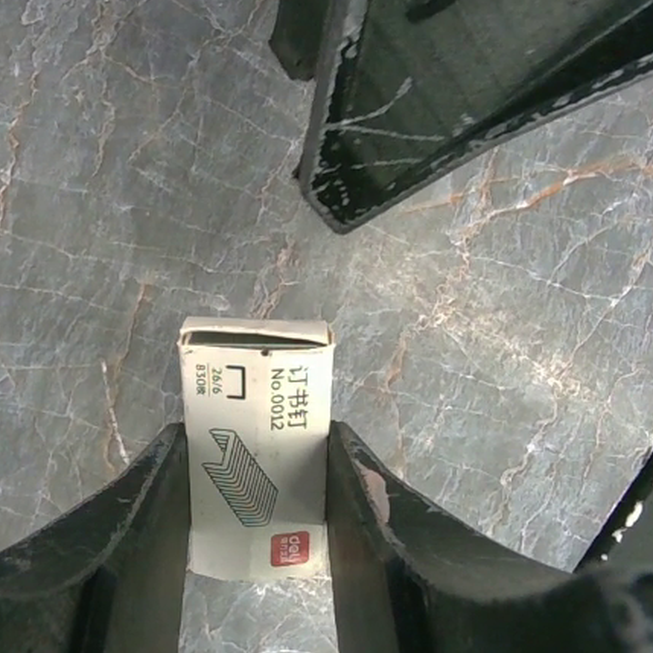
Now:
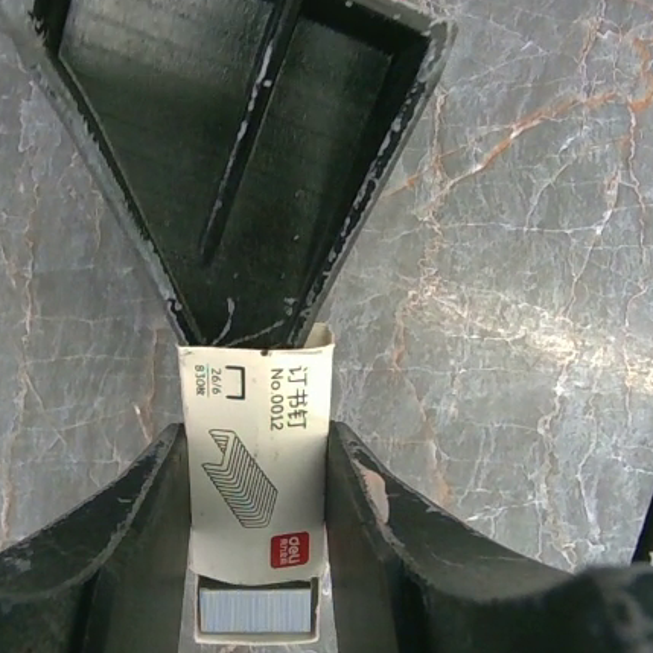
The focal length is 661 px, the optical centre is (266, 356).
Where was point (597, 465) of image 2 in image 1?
[542, 524]
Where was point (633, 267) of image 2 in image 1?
[632, 347]
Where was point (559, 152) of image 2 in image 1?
[603, 213]
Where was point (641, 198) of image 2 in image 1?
out of view
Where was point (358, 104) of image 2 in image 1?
moved
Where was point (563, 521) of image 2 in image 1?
hidden
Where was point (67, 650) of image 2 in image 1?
on the gripper
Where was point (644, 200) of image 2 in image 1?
out of view
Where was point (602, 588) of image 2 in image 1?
on the gripper
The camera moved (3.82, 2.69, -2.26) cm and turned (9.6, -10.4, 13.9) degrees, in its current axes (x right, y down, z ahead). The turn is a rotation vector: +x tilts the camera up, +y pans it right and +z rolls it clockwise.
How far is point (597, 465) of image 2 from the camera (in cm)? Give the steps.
Same point in image 1: (542, 524)
Lens distortion: small
Corrected for the turn = (542, 524) rotated by (-9.6, 10.4, -13.9) degrees = (770, 572)
Parallax in x = 770 - 597 = 173 px
Pixels from centre = 770 - 266 = 504 px
Depth = (focal length * move right - pixels from centre * move ahead) / parallax = (661 * 3.82 - 504 * (-2.26)) / 173 = (2525.02 - (-1139.04)) / 173 = 3664.06 / 173 = 21.2 cm
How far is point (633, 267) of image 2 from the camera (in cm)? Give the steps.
Same point in image 1: (632, 347)
Lens distortion: small
Corrected for the turn = (632, 347) rotated by (-9.6, 10.4, -13.9) degrees = (806, 348)
Parallax in x = 806 - 633 = 173 px
Pixels from centre = 806 - 266 = 540 px
Depth = (focal length * move right - pixels from centre * move ahead) / parallax = (661 * 3.82 - 540 * (-2.26)) / 173 = (2525.02 - (-1220.4)) / 173 = 3745.42 / 173 = 21.6 cm
